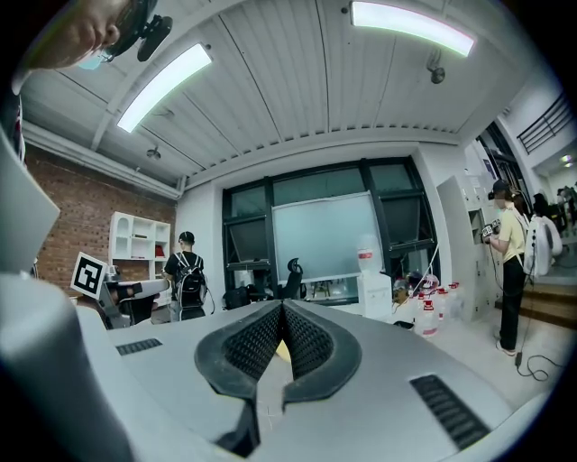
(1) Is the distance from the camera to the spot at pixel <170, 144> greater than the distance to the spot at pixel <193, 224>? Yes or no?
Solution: No
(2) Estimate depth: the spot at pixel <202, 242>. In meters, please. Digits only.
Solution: 2.12
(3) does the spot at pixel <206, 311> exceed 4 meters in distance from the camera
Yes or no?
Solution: No
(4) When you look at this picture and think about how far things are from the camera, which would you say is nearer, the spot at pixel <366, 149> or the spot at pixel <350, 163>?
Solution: spot at pixel <366, 149>
